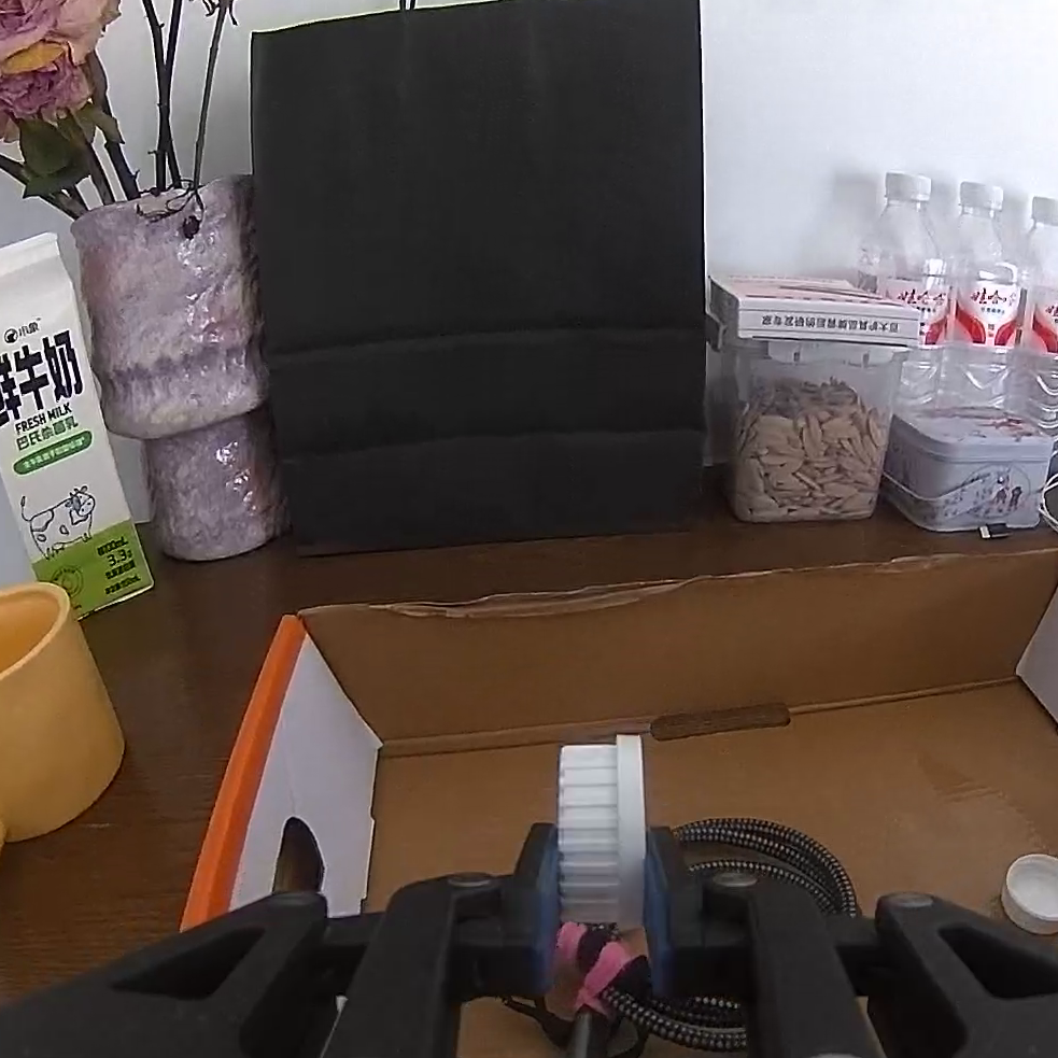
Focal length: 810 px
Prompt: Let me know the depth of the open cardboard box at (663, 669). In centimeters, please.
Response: 31.6 centimeters

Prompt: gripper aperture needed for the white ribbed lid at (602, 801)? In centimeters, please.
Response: 1.6 centimeters

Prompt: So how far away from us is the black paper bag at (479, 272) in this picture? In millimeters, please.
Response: 405 millimeters

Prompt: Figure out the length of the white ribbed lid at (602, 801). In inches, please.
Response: 1.3 inches

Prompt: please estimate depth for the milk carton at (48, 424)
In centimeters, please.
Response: 36.5 centimeters

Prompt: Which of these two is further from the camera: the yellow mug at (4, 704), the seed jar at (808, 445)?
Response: the seed jar

